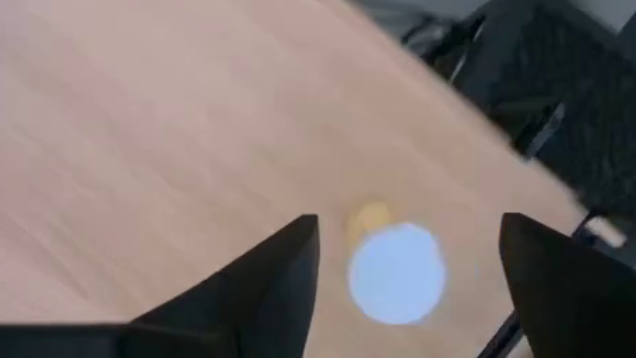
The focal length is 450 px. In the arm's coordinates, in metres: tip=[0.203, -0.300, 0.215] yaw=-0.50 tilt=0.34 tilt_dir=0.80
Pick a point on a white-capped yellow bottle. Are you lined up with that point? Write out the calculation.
White-capped yellow bottle: at (396, 270)
Going straight down, the gripper lands at: (398, 218)
Gap right in the image ≈ 0.000 m
Gap up in the image ≈ -0.014 m
Image right, in the arm's axes = (cos(yaw), sin(yaw)) = (cos(-0.50), sin(-0.50)) = (0.878, -0.479)
Image up, in the arm's axes = (-sin(yaw), cos(yaw)) = (0.479, 0.878)
Move = gap right × image right + gap up × image up = 0.000 × (0.878, -0.479) + (-0.014) × (0.479, 0.878) = (-0.007, -0.012) m
New position = tip + move = (0.203, -0.300) + (-0.007, -0.012) = (0.196, -0.312) m
Length of the move = √((-0.007)² + (-0.012)²) = 0.014 m
Lined up (within 0.02 m)? 0.014 < 0.02, so yes
